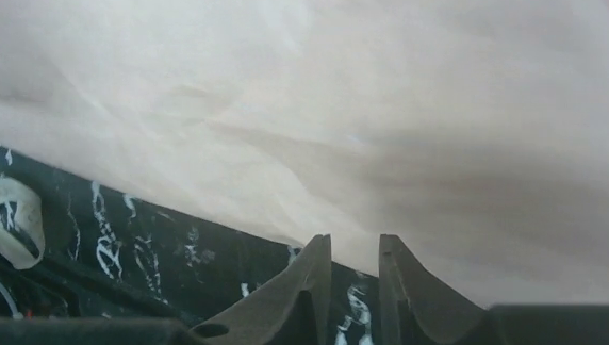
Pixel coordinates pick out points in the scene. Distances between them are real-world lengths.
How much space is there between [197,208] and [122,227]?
11.2 cm

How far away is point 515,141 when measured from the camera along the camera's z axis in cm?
14.4

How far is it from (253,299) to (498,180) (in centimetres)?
9.9

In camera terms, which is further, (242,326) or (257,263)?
(257,263)

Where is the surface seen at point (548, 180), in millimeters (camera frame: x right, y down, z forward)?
(80, 3, 143)

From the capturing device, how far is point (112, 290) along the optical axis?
37.0 cm

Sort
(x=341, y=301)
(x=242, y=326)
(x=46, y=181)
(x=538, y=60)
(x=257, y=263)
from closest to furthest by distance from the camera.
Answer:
(x=242, y=326) → (x=538, y=60) → (x=341, y=301) → (x=257, y=263) → (x=46, y=181)

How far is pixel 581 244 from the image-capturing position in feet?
0.468

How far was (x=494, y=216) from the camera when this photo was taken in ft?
0.513

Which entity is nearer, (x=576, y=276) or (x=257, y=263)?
(x=576, y=276)

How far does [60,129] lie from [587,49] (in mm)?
262

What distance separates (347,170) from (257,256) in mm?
104

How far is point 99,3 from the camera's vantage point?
8.41 inches

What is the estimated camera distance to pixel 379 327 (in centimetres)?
22.6

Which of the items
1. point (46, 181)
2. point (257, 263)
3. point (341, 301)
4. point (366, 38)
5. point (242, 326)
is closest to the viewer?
point (242, 326)

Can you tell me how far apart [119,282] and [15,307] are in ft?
0.524

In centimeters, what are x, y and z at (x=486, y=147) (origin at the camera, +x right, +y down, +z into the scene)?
(6.1, -0.8, 15.0)

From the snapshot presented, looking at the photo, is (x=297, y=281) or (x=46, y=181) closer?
(x=297, y=281)

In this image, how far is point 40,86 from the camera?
0.850ft

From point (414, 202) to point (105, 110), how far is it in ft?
0.523

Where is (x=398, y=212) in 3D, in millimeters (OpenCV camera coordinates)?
(36, 15, 173)

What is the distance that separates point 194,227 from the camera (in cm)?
28.3

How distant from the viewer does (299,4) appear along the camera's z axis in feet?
0.554
